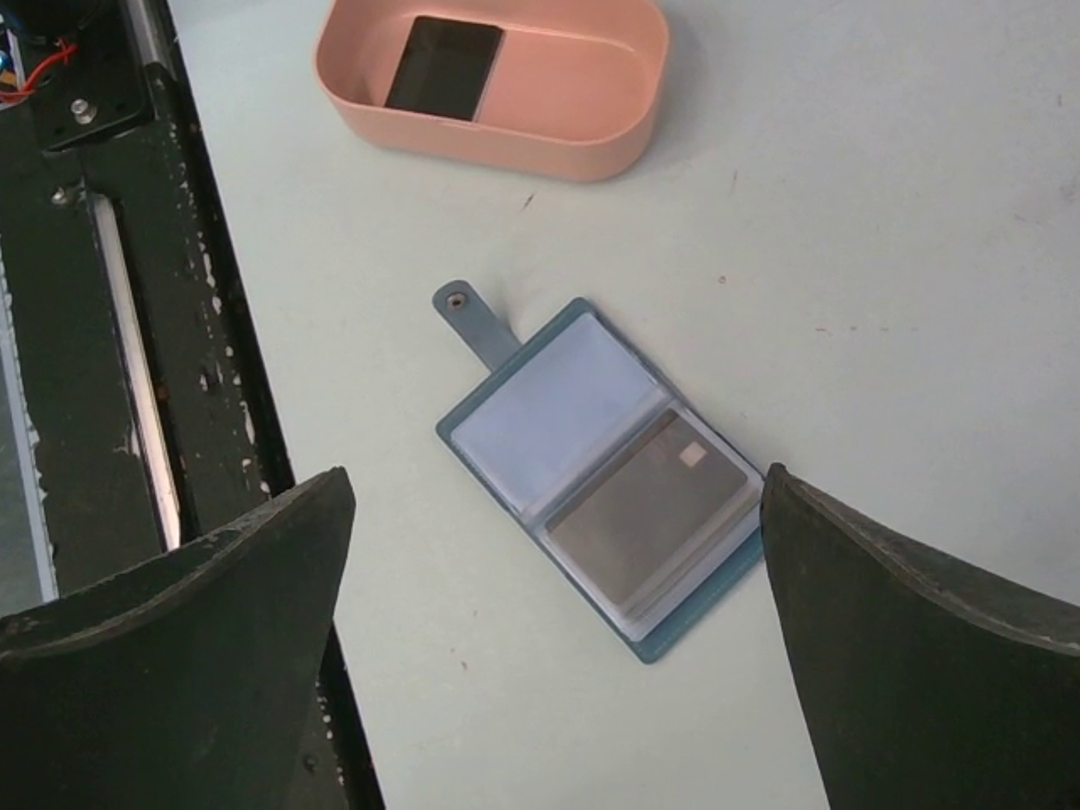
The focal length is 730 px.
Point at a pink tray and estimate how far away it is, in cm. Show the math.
Location: (598, 37)
Endpoints: (324, 90), (658, 90)
Apparent size = 658 - 324 = 334 px
Actual size ≈ 18.7 cm
Distance from the camera = focal length * actual size / apparent size = 730 * 18.7 / 334 = 40.9 cm
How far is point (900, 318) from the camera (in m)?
0.371
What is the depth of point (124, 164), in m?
0.438
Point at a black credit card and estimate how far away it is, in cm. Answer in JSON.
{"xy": [448, 58], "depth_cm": 42.9}
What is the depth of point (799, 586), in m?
0.125
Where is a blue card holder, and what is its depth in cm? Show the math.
Location: (626, 488)
Endpoints: (441, 289), (724, 592)
Apparent size = sqrt((724 - 441)^2 + (592 - 289)^2) = 415 px
Actual size ≈ 19.9 cm
Distance from the camera = focal length * actual size / apparent size = 730 * 19.9 / 415 = 35.0 cm
